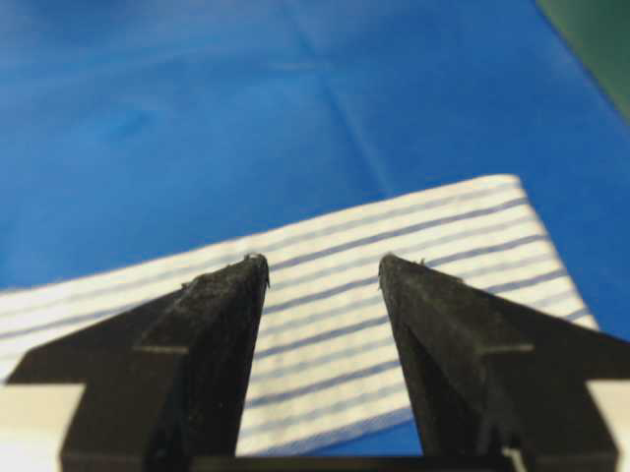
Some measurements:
**Question:** how far away is the surface at <89, 410> from the camera in this shot
I need it in cm.
**Answer:** 7.7 cm

**Question:** What is the direct line distance between the surface at <313, 176> and the surface at <344, 238>? I need it in cm.
**Answer:** 5.7 cm

**Question:** how far away is the surface at <154, 133> from the camera in this shot
I need it in cm.
**Answer:** 46.8 cm

**Question:** How far off is the surface at <597, 443> from whoever took this picture? I need it in cm.
**Answer:** 7.6 cm

**Question:** Camera-to-surface at <313, 176> range? I need it in cm.
**Answer:** 43.7 cm

**Question:** distance the surface at <558, 266> and the surface at <345, 384>
I need it in cm.
**Answer:** 15.0 cm

